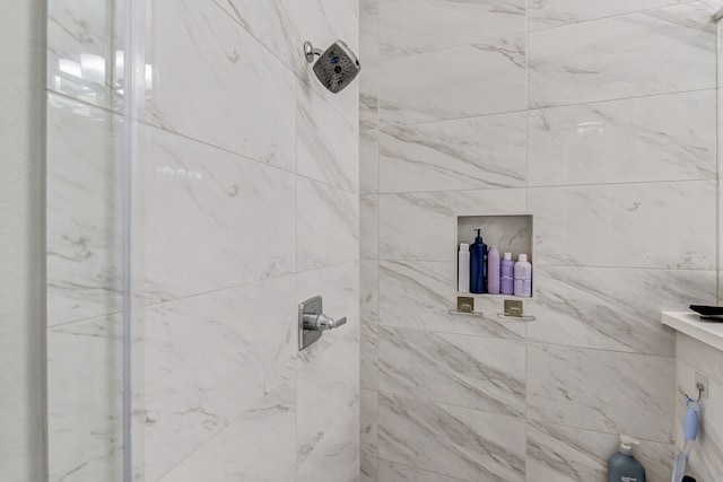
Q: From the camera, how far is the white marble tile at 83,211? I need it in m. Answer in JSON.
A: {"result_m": 0.7}
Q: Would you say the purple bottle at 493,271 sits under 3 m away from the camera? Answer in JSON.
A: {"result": true}
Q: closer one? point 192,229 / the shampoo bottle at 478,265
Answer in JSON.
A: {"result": "point 192,229"}
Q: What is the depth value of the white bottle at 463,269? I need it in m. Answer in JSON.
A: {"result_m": 1.8}
